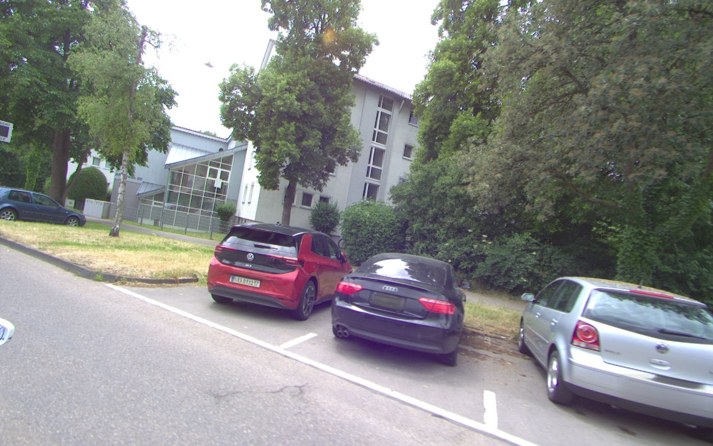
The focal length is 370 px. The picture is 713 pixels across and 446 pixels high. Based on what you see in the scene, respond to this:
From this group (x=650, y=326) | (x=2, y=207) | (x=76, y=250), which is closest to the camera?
(x=650, y=326)

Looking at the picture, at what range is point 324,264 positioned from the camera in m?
6.75

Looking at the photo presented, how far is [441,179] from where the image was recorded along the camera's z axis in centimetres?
1517

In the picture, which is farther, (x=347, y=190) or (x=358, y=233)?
(x=347, y=190)

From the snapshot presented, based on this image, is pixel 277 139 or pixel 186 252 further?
pixel 277 139

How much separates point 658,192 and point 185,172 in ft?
124

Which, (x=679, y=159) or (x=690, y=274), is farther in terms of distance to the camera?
(x=690, y=274)

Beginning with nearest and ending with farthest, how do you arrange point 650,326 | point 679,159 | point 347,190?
1. point 650,326
2. point 679,159
3. point 347,190

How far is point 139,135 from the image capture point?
1262 centimetres

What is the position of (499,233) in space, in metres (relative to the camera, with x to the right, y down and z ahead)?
(6.14, 0.00, 15.94)

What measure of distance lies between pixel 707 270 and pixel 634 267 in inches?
209

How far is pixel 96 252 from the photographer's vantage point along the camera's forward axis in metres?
8.50

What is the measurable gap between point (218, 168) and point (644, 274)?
30833mm

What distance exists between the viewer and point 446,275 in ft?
17.3

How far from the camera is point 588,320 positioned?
3871mm

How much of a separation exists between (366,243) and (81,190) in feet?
91.2

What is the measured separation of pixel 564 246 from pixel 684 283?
3497mm

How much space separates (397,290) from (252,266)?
254 centimetres

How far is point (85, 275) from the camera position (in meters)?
6.80

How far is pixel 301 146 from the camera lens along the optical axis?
18411mm

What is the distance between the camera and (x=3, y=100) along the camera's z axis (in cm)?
1792

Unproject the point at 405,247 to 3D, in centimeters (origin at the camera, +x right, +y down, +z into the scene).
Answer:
(226, 68, 1751)

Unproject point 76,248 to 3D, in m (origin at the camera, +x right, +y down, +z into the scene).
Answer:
(-6.68, 0.36, 8.70)
